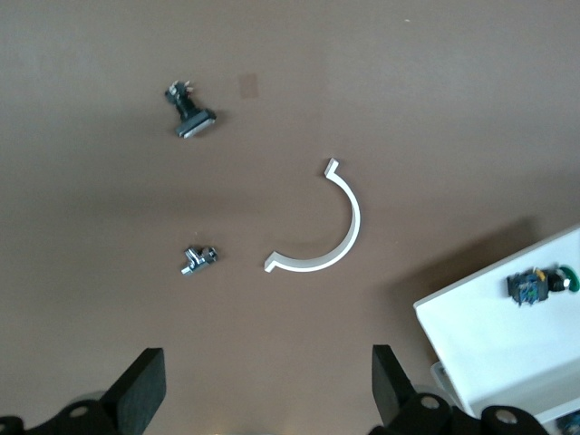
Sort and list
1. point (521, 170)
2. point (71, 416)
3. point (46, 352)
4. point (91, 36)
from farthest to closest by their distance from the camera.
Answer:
point (46, 352)
point (521, 170)
point (91, 36)
point (71, 416)

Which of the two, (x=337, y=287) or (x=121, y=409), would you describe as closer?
(x=121, y=409)

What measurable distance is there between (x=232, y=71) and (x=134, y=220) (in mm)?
256

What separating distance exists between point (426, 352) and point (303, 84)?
0.499m

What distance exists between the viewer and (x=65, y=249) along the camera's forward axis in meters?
0.527

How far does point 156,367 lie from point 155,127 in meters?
0.399

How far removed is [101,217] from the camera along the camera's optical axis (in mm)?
511

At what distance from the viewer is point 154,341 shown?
0.592 meters

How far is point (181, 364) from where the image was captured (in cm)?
61.2

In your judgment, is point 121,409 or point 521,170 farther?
point 521,170

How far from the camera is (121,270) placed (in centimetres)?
54.3

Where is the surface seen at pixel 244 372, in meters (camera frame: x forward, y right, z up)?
(0.624, -0.087, -0.270)

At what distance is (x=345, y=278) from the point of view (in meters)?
0.564

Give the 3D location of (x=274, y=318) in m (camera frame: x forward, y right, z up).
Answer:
(0.585, -0.031, -0.162)

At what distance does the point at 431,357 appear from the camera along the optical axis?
2.071 feet

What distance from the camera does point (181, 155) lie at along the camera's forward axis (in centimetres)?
48.4

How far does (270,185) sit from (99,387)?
0.485 metres
